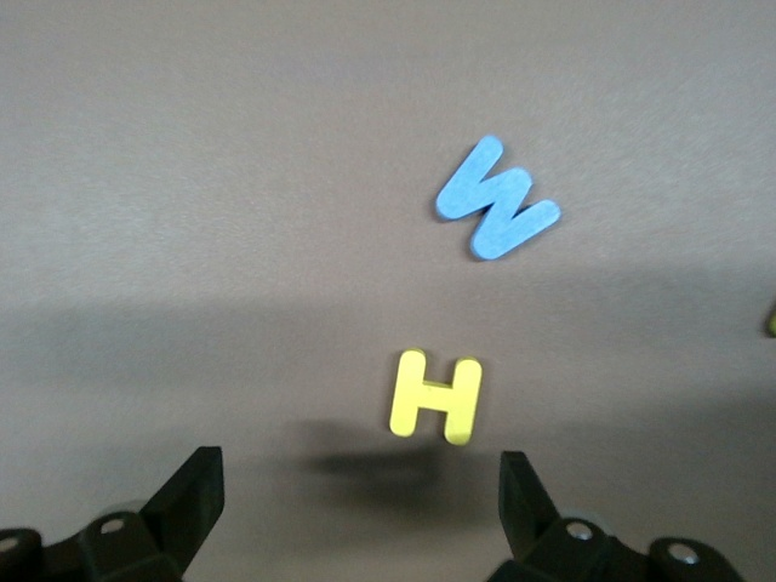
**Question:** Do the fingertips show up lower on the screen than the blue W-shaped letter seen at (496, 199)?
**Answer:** Yes.

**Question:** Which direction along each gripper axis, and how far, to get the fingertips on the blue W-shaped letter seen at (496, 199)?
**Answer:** Move the gripper 5cm right, 10cm up and 1cm forward.

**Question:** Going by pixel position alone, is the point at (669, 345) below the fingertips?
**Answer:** No.

